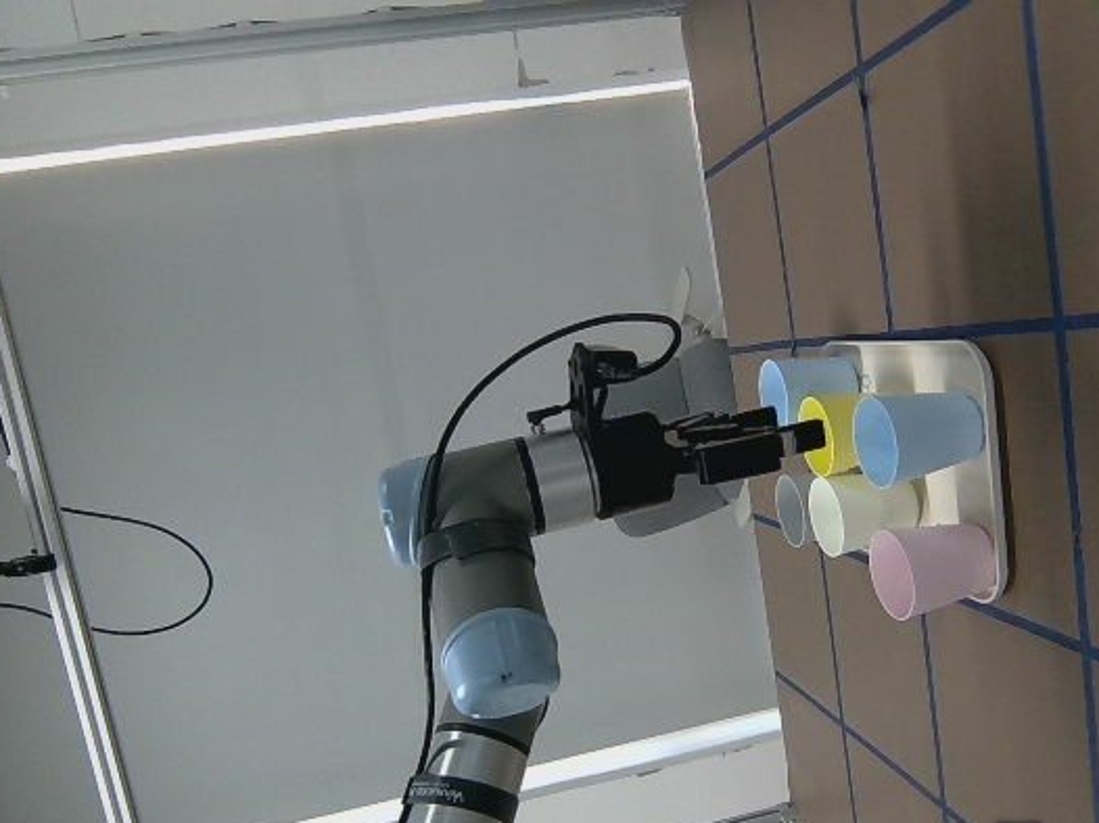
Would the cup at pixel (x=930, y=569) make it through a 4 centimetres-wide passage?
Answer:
no
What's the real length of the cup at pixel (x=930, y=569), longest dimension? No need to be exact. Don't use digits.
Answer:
ten centimetres
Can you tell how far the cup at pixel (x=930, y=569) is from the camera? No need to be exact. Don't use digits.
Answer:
seventy-eight centimetres
